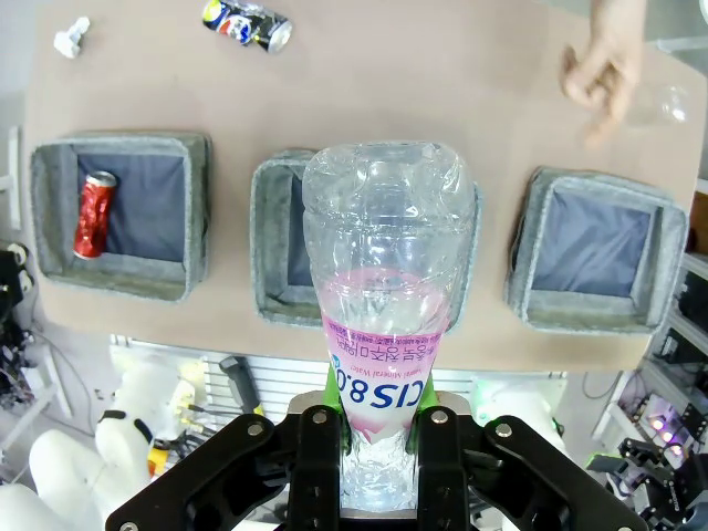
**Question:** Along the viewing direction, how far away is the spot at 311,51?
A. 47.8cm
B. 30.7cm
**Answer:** A. 47.8cm

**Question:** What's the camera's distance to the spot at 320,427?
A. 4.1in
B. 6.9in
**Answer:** A. 4.1in

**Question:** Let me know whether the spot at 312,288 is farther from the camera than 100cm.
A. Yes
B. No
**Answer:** B. No

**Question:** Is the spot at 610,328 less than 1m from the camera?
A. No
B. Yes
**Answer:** B. Yes

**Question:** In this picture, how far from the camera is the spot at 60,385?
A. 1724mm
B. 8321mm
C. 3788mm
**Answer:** A. 1724mm

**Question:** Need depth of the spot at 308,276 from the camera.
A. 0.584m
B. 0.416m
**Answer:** A. 0.584m

